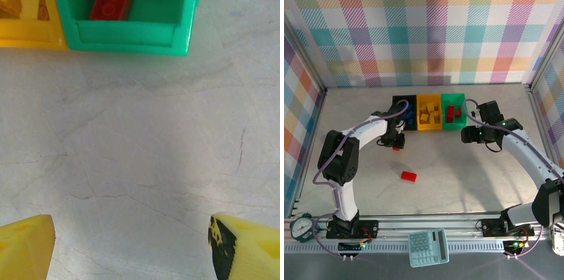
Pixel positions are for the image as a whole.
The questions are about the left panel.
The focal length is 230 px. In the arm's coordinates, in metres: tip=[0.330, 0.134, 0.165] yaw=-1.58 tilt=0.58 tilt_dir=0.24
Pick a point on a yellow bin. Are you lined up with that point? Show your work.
Yellow bin: pixel (12, 30)
Going straight down, the gripper lands at: (154, 186)
Offset right in the image: about -0.140 m
Offset up in the image: about 0.165 m
Image right, in the arm's axes = (cos(yaw), sin(yaw)) = (cos(-1.58), sin(-1.58)) = (-0.009, -1.000)
Image up, in the arm's axes = (-sin(yaw), cos(yaw)) = (1.000, -0.009)
Move = offset right * image right + offset up * image up = -0.140 * (-0.009, -1.000) + 0.165 * (1.000, -0.009) = (0.166, 0.139) m
New position = tip + move = (0.330, 0.134) + (0.166, 0.139) = (0.496, 0.273) m
Distance to move = sqrt(0.166^2 + 0.139^2) = 0.217 m
Lined up (within 0.02 m)? 0.217 >= 0.02, so no
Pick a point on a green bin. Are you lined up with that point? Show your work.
Green bin: pixel (130, 33)
Going straight down, the gripper lands at: (154, 186)
Offset right in the image: about -0.015 m
Offset up in the image: about 0.146 m
Image right, in the arm's axes = (cos(yaw), sin(yaw)) = (cos(-1.58), sin(-1.58)) = (-0.009, -1.000)
Image up, in the arm's axes = (-sin(yaw), cos(yaw)) = (1.000, -0.009)
Move = offset right * image right + offset up * image up = -0.015 * (-0.009, -1.000) + 0.146 * (1.000, -0.009) = (0.146, 0.014) m
New position = tip + move = (0.330, 0.134) + (0.146, 0.014) = (0.476, 0.148) m
Distance to move = sqrt(0.146^2 + 0.014^2) = 0.147 m
Lined up (within 0.02 m)? 0.147 >= 0.02, so no
